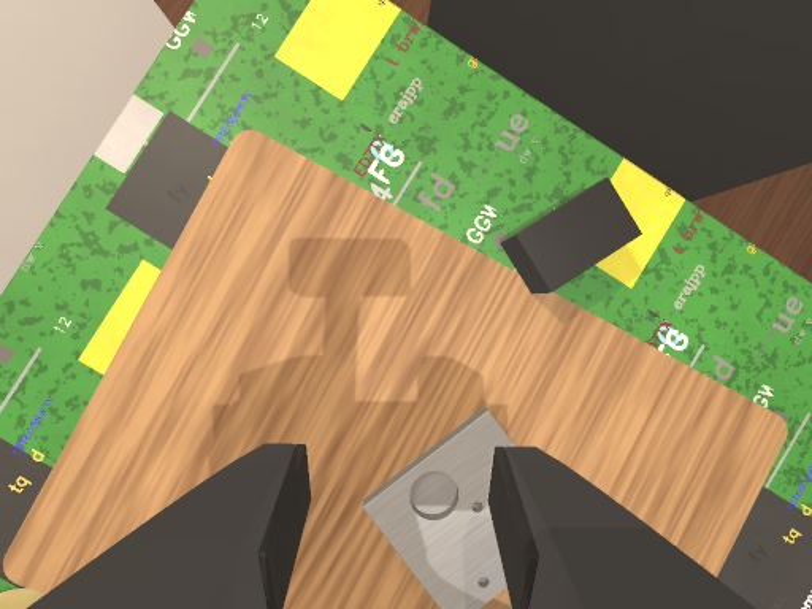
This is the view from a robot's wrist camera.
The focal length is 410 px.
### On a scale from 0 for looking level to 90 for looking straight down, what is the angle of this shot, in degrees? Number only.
87

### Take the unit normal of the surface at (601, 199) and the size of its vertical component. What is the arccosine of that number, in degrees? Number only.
0

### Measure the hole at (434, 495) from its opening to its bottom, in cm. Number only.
0.6

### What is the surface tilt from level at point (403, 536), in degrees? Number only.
0

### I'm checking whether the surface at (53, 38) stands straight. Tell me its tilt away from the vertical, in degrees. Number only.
0

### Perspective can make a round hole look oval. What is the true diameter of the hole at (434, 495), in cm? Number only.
2.7

